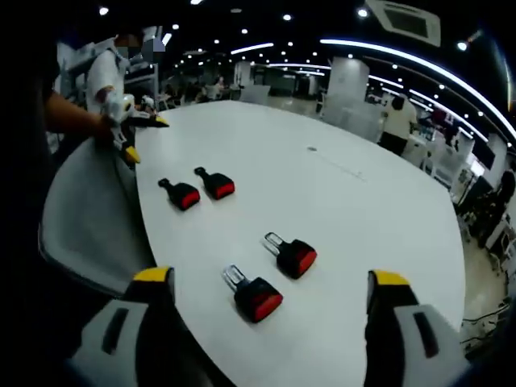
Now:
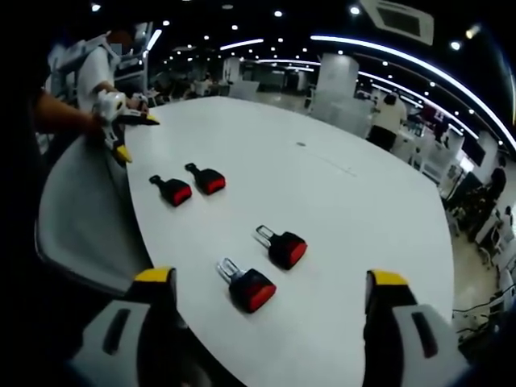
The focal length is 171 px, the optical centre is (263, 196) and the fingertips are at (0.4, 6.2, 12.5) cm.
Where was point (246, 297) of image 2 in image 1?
[251, 307]
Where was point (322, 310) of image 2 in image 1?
[329, 320]
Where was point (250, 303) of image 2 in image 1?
[255, 313]
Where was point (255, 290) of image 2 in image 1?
[262, 299]
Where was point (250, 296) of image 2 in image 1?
[256, 306]
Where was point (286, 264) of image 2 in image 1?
[294, 273]
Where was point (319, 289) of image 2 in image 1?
[327, 299]
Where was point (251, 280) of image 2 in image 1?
[258, 289]
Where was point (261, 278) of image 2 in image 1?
[268, 287]
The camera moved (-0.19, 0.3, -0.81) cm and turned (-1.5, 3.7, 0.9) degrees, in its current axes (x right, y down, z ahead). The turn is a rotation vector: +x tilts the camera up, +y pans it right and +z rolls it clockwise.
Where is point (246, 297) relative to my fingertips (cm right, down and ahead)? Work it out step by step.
Match in image 1: (251, 307)
Lens distortion: too large to triangulate
Depth by eye ≈ 18.0 cm
Right of the camera ≈ -2.1 cm
Down from the camera ≈ 12.2 cm
Offset = (right, down, depth) − fingertips = (-2.1, 12.2, 18.0) − (0.4, 6.2, 12.5) = (-2.5, 6.0, 5.5) cm
Between the fingers? no
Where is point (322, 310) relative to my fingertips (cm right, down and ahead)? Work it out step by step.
Match in image 1: (329, 320)
Lens distortion: too large to triangulate
Depth by eye ≈ 19.4 cm
Right of the camera ≈ 8.3 cm
Down from the camera ≈ 16.3 cm
Offset = (right, down, depth) − fingertips = (8.3, 16.3, 19.4) − (0.4, 6.2, 12.5) = (7.9, 10.1, 6.9) cm
Between the fingers? no
